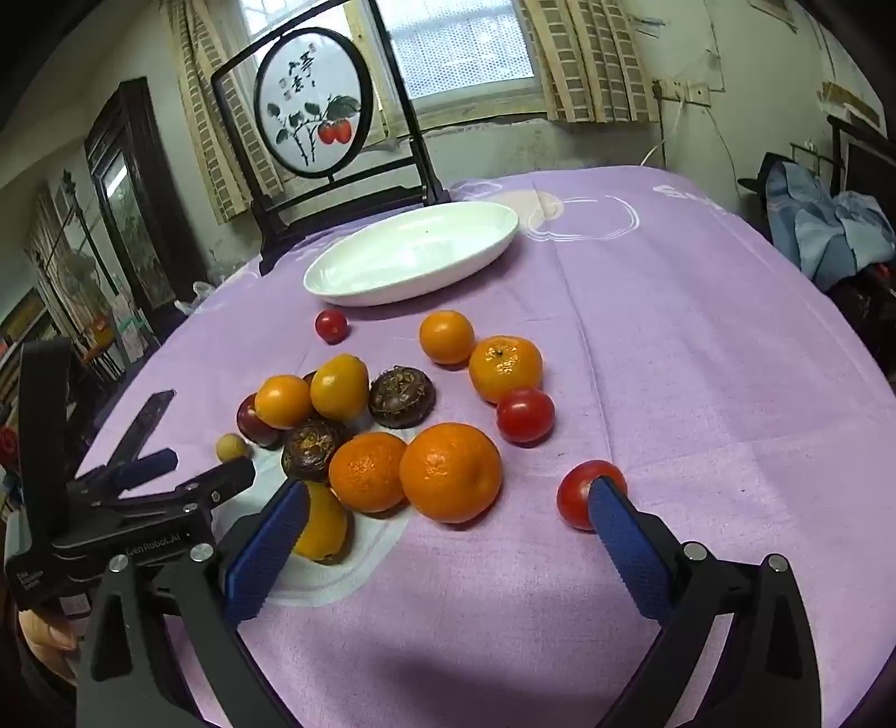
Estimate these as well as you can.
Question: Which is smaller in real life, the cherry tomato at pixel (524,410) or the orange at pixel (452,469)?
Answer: cherry tomato

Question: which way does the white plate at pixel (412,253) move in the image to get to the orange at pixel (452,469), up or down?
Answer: down

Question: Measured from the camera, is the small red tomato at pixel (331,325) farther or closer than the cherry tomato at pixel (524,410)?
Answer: farther

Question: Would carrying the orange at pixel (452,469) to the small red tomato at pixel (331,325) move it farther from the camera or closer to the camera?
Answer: farther

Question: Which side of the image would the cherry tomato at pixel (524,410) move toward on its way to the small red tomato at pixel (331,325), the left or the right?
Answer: left

